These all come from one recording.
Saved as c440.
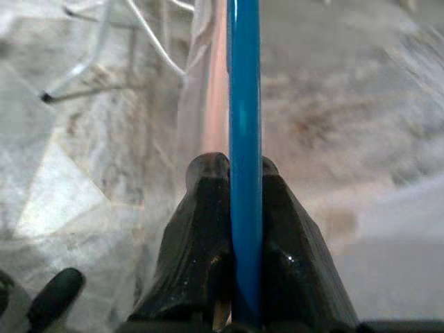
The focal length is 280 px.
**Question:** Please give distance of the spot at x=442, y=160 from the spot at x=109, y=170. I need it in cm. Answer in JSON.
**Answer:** {"estimate_cm": 114.3}

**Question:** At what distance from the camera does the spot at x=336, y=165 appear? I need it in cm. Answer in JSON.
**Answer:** {"estimate_cm": 94.0}

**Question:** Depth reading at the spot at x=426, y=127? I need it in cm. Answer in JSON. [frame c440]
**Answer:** {"estimate_cm": 108.4}

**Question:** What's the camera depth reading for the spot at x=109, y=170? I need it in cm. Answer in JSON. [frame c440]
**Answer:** {"estimate_cm": 82.9}

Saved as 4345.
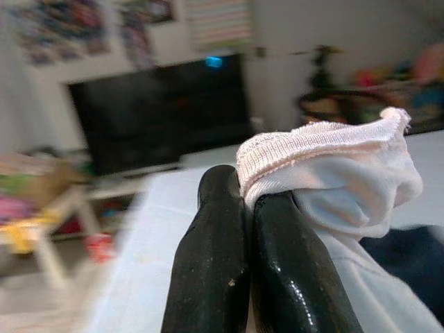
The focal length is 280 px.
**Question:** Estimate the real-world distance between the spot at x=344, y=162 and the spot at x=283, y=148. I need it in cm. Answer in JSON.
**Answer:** {"estimate_cm": 2.0}

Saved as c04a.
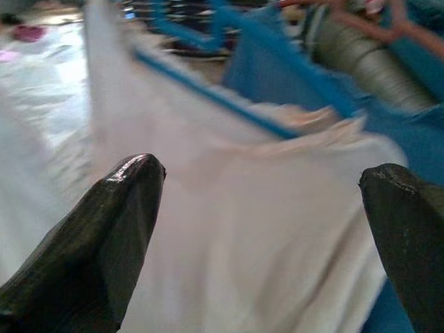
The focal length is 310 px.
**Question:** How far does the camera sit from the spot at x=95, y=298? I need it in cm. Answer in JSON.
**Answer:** {"estimate_cm": 6.4}

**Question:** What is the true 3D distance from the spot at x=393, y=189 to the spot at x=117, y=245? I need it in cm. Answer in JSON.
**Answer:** {"estimate_cm": 7.0}

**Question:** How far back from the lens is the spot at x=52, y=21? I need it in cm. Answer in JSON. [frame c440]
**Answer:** {"estimate_cm": 113.4}

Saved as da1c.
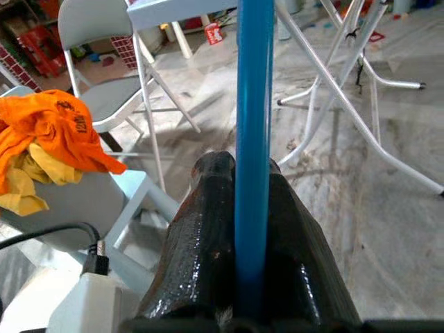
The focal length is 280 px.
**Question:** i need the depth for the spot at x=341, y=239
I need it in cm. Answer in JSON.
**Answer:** {"estimate_cm": 86.1}

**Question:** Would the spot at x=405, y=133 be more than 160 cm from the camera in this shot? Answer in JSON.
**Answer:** {"estimate": false}

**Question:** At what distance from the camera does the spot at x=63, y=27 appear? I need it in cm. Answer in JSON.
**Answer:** {"estimate_cm": 119.4}

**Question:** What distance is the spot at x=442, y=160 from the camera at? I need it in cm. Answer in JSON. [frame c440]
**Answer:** {"estimate_cm": 101.1}

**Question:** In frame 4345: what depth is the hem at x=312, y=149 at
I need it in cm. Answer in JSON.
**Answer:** {"estimate_cm": 8.0}

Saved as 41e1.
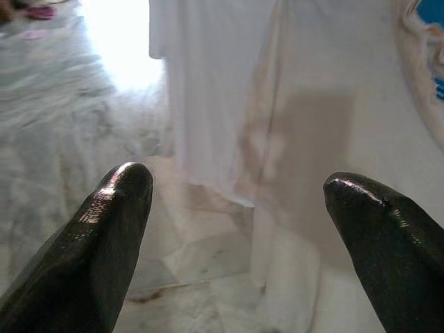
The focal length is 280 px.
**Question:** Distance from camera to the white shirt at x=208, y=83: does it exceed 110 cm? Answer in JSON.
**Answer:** {"estimate": false}

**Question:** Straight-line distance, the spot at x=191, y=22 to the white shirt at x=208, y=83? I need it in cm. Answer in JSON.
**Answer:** {"estimate_cm": 14.3}

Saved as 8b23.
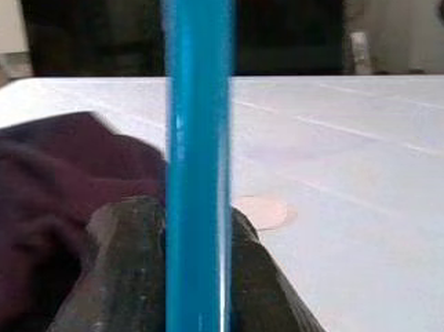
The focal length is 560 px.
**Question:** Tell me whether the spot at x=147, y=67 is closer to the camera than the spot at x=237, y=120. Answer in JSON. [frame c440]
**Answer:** {"estimate": false}

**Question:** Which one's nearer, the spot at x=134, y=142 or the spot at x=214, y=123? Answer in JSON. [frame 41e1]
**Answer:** {"estimate": "spot at x=214, y=123"}

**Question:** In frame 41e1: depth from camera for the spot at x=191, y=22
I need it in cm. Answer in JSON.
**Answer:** {"estimate_cm": 61.9}

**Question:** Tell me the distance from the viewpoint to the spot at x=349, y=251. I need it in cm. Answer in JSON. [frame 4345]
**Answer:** {"estimate_cm": 9.6}

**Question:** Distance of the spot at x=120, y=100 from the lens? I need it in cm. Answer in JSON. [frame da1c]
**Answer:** {"estimate_cm": 108.9}

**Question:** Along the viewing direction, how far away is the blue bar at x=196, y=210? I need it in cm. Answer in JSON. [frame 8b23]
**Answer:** {"estimate_cm": 6.1}

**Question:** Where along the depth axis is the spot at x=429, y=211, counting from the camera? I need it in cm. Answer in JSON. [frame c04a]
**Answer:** {"estimate_cm": 7.2}

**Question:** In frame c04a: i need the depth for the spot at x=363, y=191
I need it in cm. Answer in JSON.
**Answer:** {"estimate_cm": 10.4}

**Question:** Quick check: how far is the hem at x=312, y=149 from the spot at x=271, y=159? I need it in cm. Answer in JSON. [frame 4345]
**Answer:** {"estimate_cm": 1.2}

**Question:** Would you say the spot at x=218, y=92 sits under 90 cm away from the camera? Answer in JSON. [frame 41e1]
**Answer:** {"estimate": true}

